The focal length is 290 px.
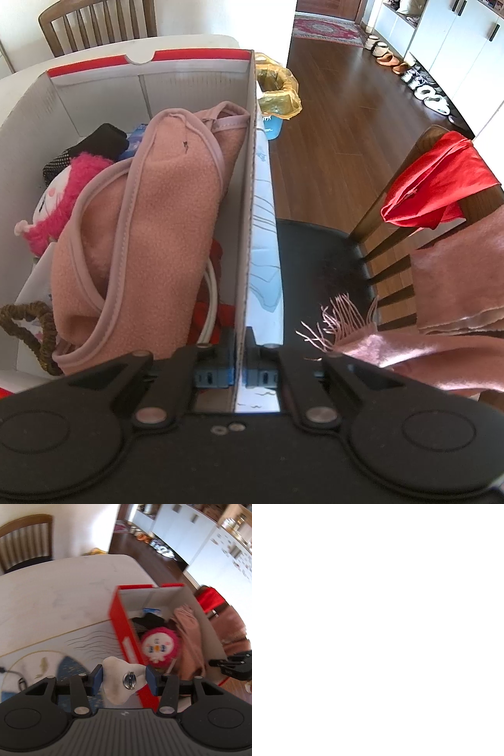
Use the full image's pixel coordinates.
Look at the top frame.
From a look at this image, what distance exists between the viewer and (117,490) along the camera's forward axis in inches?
1.30

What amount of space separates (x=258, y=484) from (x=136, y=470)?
23mm

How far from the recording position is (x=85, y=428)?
1.86 inches

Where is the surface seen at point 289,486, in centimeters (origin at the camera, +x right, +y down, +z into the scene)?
(0.7, 4.1, 3.7)

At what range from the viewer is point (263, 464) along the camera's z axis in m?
0.044

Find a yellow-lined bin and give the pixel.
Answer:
(279, 89)

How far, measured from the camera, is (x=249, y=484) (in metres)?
0.038

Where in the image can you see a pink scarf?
(476, 271)

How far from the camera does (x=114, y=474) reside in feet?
0.121

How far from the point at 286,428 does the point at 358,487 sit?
0.022 metres

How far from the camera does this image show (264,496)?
0.035 meters

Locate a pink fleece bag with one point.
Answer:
(151, 232)

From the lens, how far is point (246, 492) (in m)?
0.036

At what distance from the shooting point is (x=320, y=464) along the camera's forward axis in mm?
43

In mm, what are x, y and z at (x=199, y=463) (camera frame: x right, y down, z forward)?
(-10, 40, 43)

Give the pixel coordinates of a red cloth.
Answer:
(434, 182)
